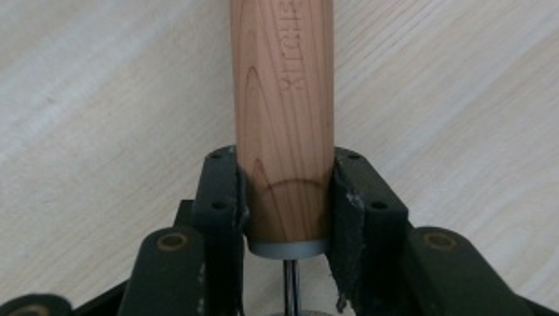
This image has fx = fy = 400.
(1) I want to know how far the light wooden handle seen at (282, 69) is from the point at (93, 6).
Solution: 7.6cm.
(2) What's the range from the camera to the light wooden handle seen at (282, 69)?
Solution: 8.9cm.
(3) Need depth of the point at (431, 206) from the camera.
Solution: 14.4cm.
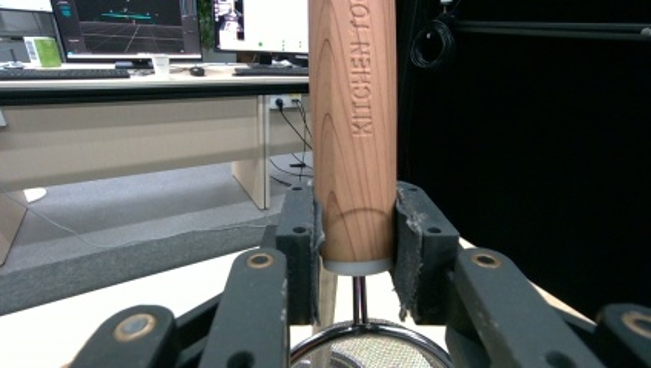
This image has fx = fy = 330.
(4) I want to know how far the handle seen at (355, 129) is from the point at (274, 55).
Solution: 207.1cm.
(5) What's the range from the camera to the point at (274, 55)?
Solution: 199.7cm.
(6) Need depth of the handle seen at (355, 129) from the camera.
Solution: 9.5cm.
